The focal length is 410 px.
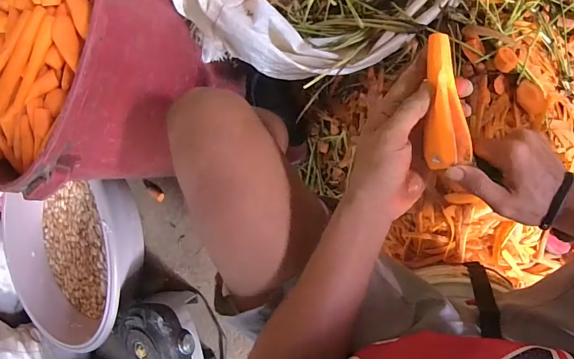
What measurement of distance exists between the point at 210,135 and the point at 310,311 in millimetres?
194

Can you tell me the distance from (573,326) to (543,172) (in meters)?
0.168

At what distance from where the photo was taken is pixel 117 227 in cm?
89.5

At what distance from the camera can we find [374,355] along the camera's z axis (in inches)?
13.40

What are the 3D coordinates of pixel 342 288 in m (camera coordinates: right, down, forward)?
(0.046, 0.097, 0.348)

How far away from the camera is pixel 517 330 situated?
1.159 ft

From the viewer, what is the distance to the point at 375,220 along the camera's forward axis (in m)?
0.347

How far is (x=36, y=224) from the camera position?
117.8 centimetres

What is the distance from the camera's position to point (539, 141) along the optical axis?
310mm

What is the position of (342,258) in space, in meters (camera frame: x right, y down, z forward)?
(0.047, 0.069, 0.348)

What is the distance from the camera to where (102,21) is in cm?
45.3

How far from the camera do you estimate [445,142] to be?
31.6cm

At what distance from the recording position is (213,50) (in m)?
0.739

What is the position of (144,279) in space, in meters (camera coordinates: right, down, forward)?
(-0.416, 0.272, 1.072)
